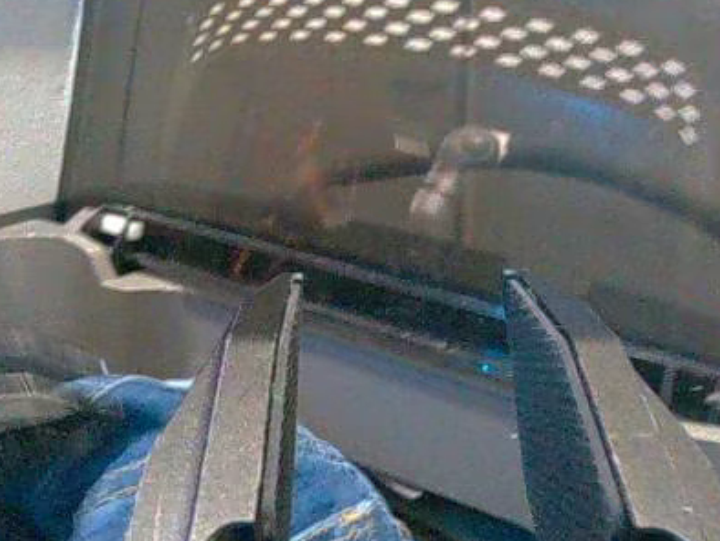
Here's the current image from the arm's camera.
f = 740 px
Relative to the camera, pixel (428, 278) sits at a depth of 38cm.
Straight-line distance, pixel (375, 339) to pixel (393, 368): 2cm.
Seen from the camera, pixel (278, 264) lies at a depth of 39cm.
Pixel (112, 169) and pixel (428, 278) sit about 20cm from each other.
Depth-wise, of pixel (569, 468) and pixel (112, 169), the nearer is pixel (569, 468).
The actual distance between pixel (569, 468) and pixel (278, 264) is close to 32cm.
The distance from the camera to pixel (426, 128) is 36cm.
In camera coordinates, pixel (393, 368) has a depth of 34cm.
